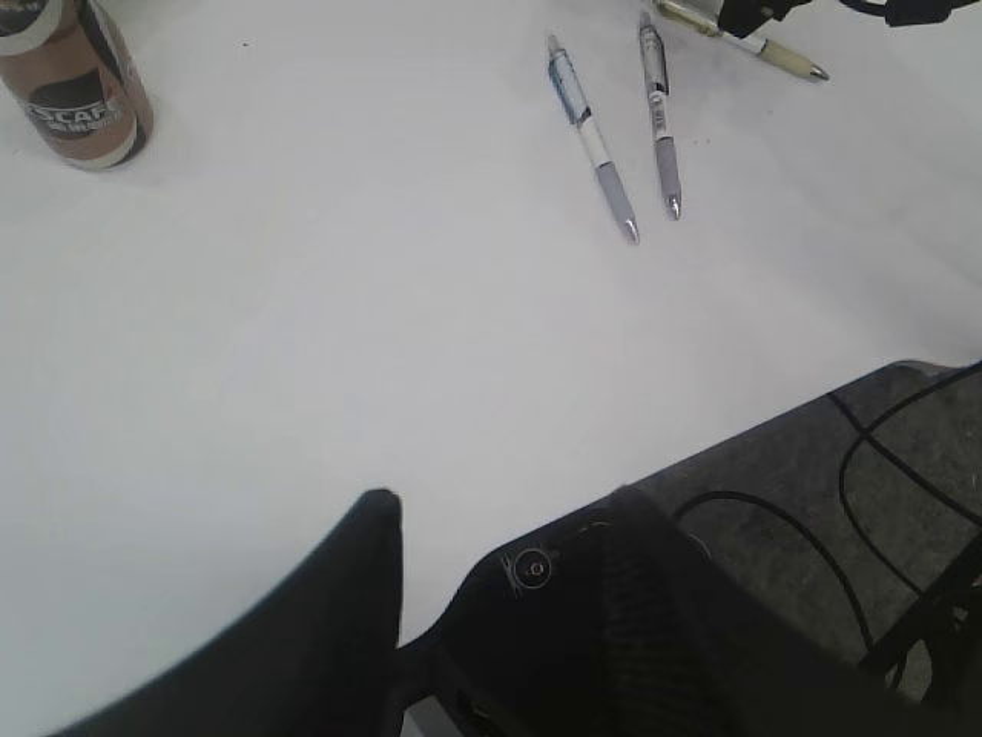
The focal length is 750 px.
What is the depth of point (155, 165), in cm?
42.2
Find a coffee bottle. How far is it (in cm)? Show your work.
Position in the image: (66, 65)
Edges: (19, 99), (127, 53)
Apparent size = sqrt((127 - 19)**2 + (99 - 53)**2) = 117 px
Actual size ~ 5.2 cm
Depth = focal length * actual size / apparent size = 750 * 5.2 / 117 = 33.3 cm
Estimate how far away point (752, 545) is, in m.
1.324
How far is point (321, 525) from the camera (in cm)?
39.7
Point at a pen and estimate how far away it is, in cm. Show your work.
Position in the image: (560, 68)
Edges: (547, 40), (634, 243)
Apparent size = sqrt((634 - 547)**2 + (243 - 40)**2) = 221 px
Actual size ~ 14.7 cm
Depth = focal length * actual size / apparent size = 750 * 14.7 / 221 = 49.9 cm
